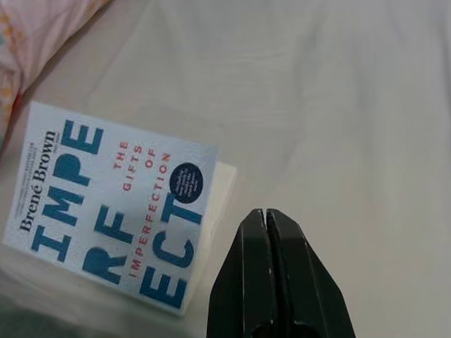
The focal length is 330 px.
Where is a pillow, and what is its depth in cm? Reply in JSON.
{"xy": [23, 20], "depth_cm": 38.0}
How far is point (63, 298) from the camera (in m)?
0.32
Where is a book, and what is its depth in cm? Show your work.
Pixel: (110, 197)
Opposite edges: (94, 280), (132, 127)
Size in pixels = sqrt((132 - 94)^2 + (280 - 127)^2) = 158 px
Actual size ≈ 14.5 cm
Distance from the camera = focal length * actual size / size in pixels = 330 * 14.5 / 158 = 30.3 cm
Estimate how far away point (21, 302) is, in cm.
32.1
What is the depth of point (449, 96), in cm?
39.7
